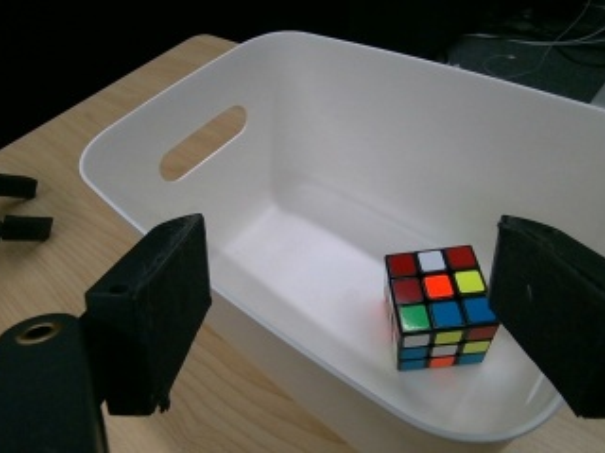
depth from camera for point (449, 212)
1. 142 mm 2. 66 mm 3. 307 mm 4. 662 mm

3

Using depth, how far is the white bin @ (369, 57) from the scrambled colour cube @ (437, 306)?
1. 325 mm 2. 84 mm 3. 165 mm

3

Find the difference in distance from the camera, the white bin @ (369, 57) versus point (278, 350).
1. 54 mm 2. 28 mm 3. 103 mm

3

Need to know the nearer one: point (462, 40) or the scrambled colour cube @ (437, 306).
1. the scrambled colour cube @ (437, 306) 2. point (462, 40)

1

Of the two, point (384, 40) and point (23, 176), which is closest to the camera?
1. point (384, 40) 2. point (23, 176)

2

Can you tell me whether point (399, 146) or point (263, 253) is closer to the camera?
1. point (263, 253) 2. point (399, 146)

2

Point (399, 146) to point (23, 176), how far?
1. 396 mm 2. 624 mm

1

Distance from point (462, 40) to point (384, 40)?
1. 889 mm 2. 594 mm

2

